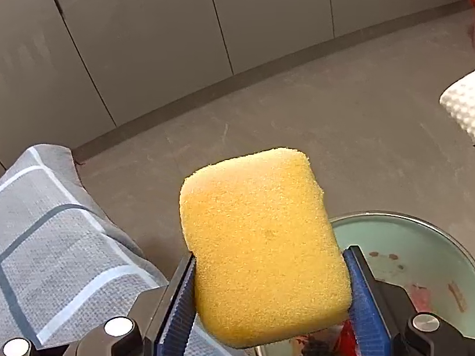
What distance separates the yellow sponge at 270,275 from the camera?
11 centimeters
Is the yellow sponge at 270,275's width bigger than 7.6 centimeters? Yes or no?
no
